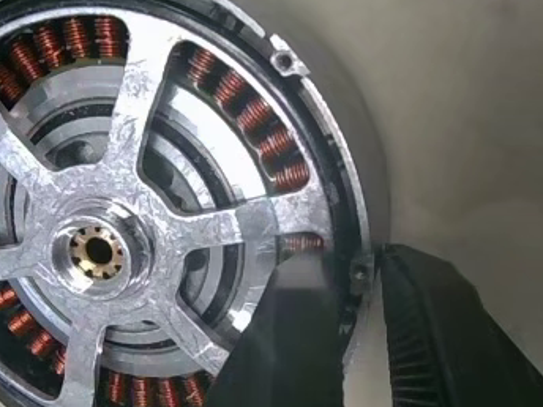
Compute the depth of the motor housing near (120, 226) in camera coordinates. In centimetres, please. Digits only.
10.6
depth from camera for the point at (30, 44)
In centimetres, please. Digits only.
11.0
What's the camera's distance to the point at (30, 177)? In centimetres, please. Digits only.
11.1
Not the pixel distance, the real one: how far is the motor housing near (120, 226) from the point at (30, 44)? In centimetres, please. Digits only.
3.6
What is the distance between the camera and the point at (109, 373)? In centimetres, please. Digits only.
12.3
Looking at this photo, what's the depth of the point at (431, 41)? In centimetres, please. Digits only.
10.5
